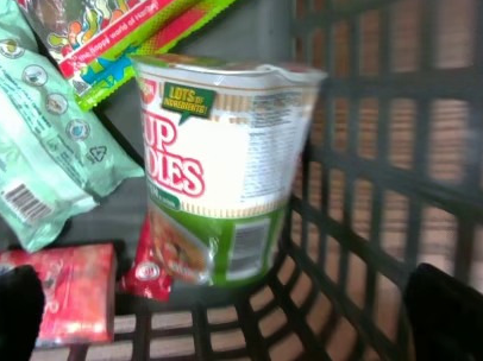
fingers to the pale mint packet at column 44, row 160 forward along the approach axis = 11.7 cm
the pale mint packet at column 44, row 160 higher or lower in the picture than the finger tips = Higher
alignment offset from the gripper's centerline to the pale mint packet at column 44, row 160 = 10.1 cm to the left; 2.8 cm down
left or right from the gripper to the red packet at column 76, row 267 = Left
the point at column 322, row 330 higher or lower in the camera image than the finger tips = Lower
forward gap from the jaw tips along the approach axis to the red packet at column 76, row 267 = 10.0 cm
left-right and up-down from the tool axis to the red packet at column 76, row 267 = 8.7 cm to the left; 8.9 cm down
